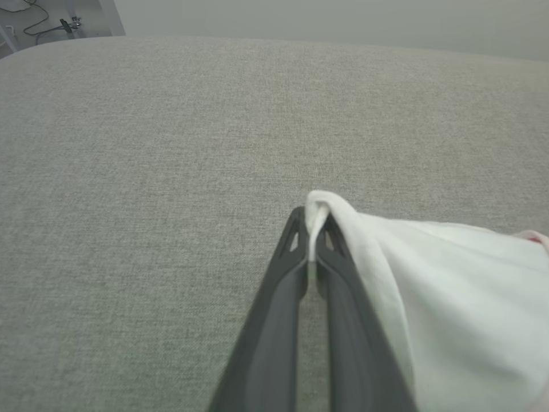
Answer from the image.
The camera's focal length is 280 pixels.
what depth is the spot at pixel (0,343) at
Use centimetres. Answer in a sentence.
I'd estimate 12.7 centimetres.
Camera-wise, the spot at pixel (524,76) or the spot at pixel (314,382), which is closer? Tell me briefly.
Looks like the spot at pixel (314,382).
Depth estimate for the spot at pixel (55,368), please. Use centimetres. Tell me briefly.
12.1 centimetres, roughly.
